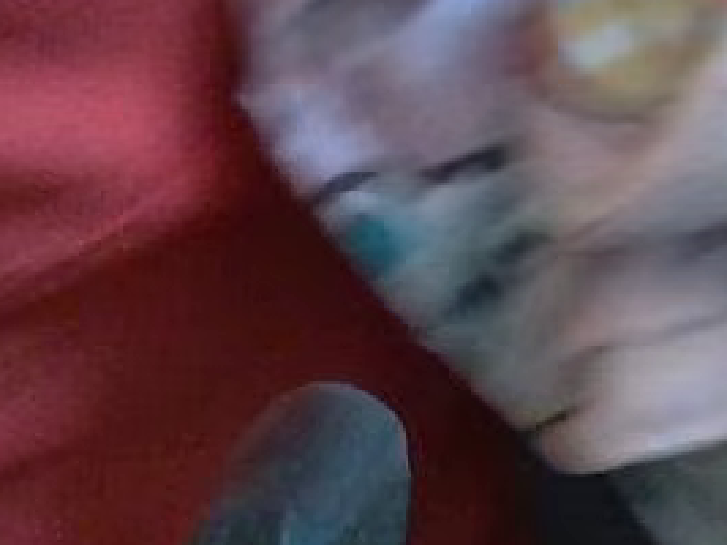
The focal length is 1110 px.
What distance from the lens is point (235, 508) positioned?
7.8 cm

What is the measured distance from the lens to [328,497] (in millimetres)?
79

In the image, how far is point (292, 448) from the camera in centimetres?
8.9

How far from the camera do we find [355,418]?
0.316 feet
